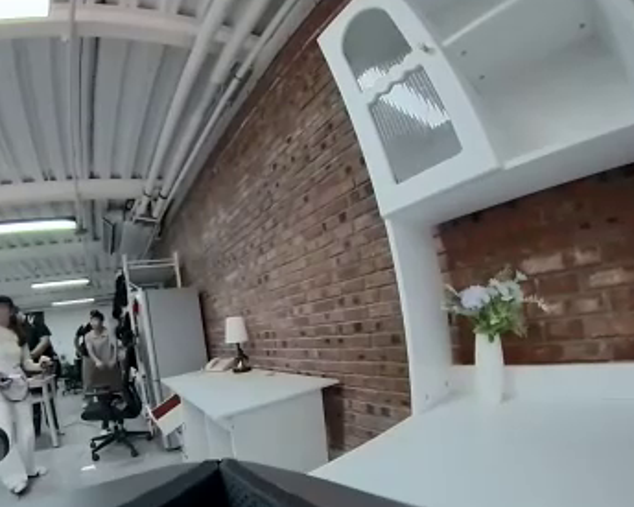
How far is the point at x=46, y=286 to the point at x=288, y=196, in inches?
163.8 inches.
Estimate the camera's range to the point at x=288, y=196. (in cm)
156.2 centimetres.
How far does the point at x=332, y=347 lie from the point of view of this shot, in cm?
130.6 centimetres.
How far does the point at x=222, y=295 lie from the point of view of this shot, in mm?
2172 millimetres.
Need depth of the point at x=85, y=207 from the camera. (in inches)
109.4 inches.
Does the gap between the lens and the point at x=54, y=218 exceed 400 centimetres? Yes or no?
No.
